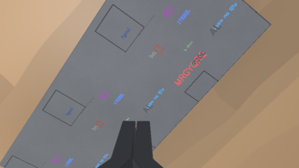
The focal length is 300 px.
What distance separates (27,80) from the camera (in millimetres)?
230

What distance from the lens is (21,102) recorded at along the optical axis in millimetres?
239

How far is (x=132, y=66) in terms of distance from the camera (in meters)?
0.185

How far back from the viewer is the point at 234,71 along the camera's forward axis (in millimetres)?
222

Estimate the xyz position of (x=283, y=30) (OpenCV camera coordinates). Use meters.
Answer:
(0.095, -0.038, 0.207)

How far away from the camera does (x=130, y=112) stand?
0.200 m

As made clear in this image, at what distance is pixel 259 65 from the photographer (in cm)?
21.9

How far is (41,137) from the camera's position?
21.1 cm

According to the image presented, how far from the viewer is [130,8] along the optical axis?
16.9 centimetres

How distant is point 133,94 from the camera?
19.4cm
